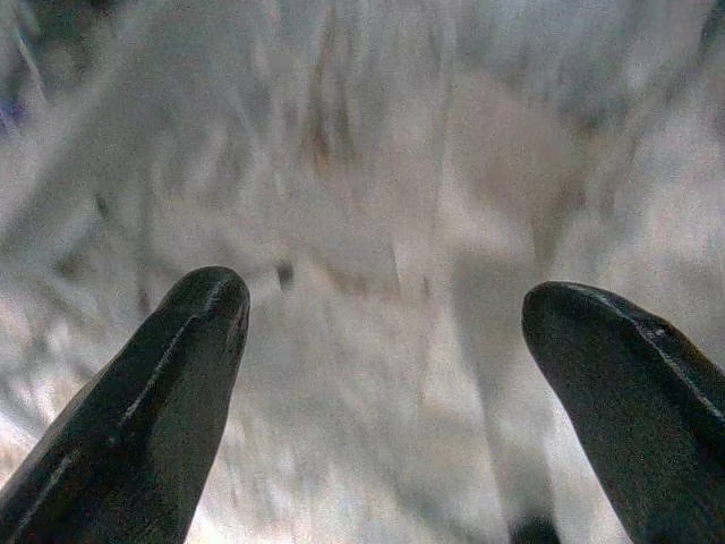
Of pixel 330,349 and pixel 41,308, the one farther from the camera is pixel 41,308.
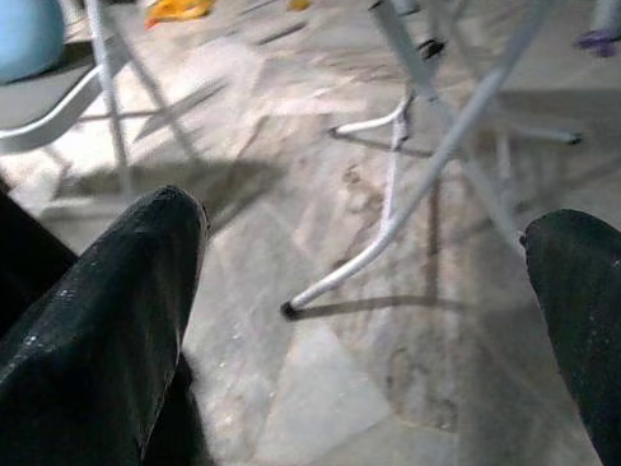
Of pixel 472,240 and pixel 374,186, the one farther from the camera is pixel 374,186.
